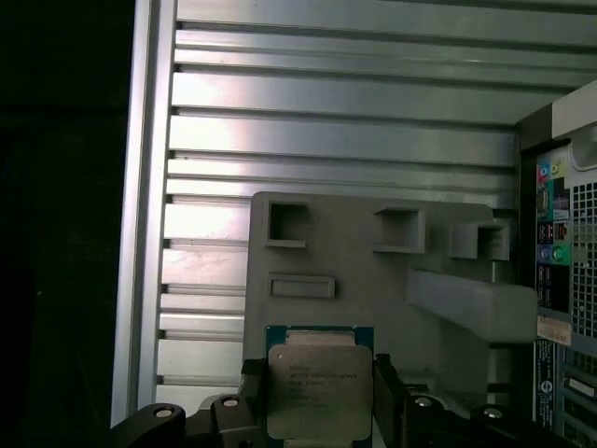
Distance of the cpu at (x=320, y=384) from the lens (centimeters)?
14.9 centimetres.
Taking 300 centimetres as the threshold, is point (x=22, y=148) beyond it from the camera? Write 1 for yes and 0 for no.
0
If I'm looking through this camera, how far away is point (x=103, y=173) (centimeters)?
114.7 centimetres.
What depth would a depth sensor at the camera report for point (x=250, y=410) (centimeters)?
11.1 centimetres.
